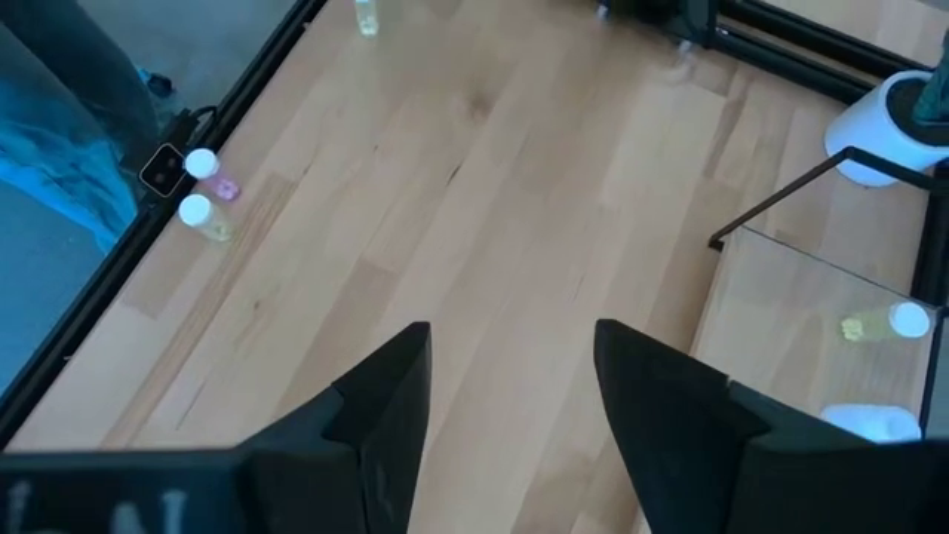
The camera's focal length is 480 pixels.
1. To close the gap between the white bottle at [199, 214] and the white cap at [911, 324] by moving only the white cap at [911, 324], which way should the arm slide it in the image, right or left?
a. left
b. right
a
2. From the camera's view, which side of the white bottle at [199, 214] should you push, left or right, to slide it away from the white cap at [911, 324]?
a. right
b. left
a
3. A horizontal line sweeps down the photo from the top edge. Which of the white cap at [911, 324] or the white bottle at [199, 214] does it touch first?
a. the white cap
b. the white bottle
b
